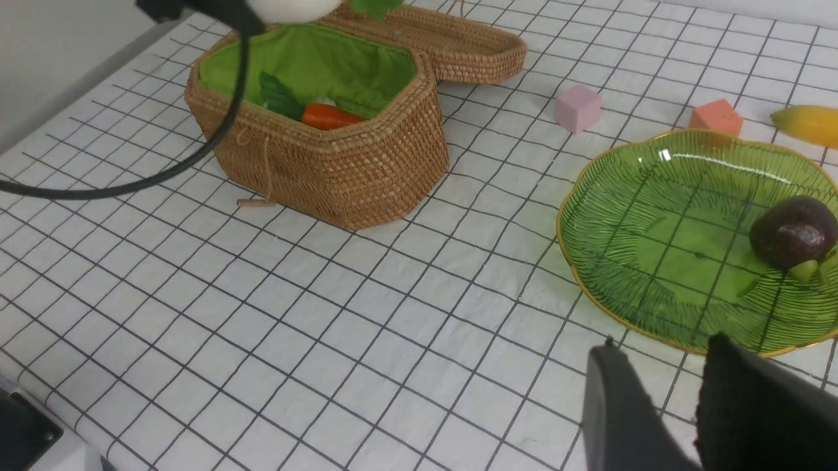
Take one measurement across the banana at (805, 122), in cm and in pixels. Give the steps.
Actual span ≈ 3.6 cm
Opposite edges: (803, 141), (808, 105)
Span in pixels = sqrt((808 - 803)^2 + (141 - 105)^2) = 36 px
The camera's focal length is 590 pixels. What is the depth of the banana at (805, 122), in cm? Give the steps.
Distance from the camera = focal length * actual span / span in pixels = 590 * 3.6 / 36 = 59.0 cm
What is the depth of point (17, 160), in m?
0.805
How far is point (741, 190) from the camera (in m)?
0.572
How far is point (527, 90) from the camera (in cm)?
73.4
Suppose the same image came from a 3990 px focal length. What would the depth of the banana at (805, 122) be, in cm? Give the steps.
Distance from the camera = focal length * actual span / span in pixels = 3990 * 3.6 / 36 = 399.0 cm
